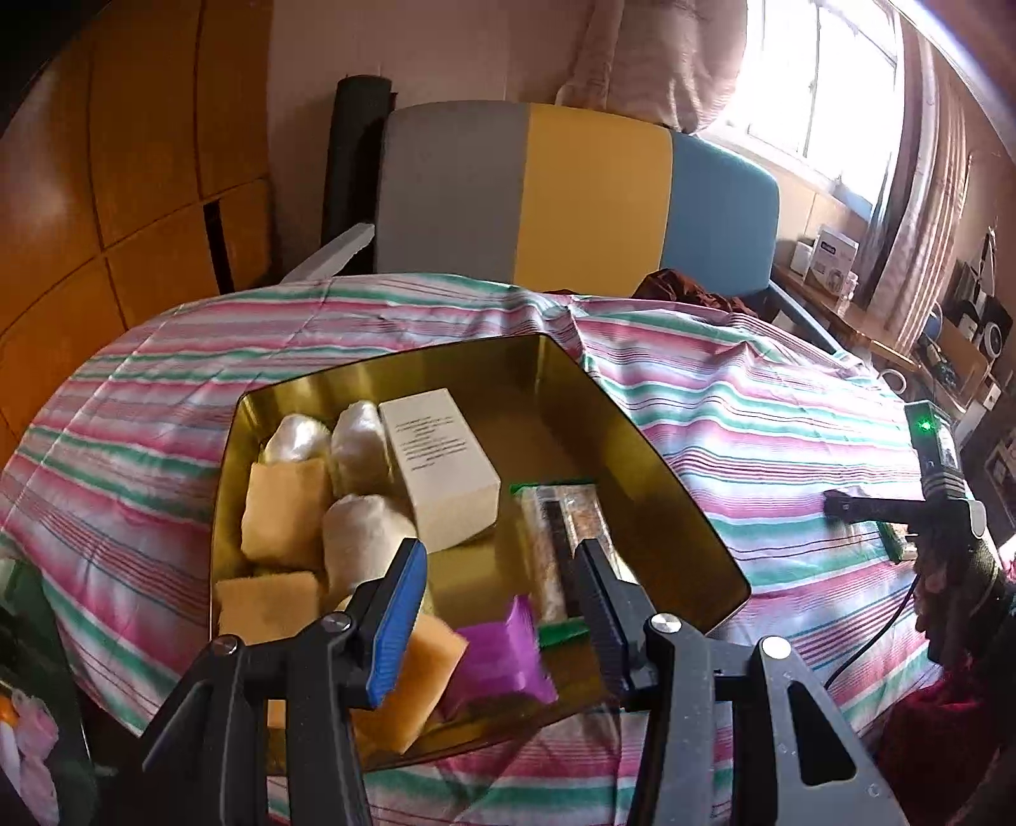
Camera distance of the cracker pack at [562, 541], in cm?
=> 21.9 centimetres.
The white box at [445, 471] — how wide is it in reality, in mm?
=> 50 millimetres.
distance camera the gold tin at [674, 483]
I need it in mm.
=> 225 millimetres.
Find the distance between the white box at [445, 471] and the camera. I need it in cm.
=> 21.8 centimetres.
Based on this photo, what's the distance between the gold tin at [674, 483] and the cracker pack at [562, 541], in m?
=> 0.079 metres.
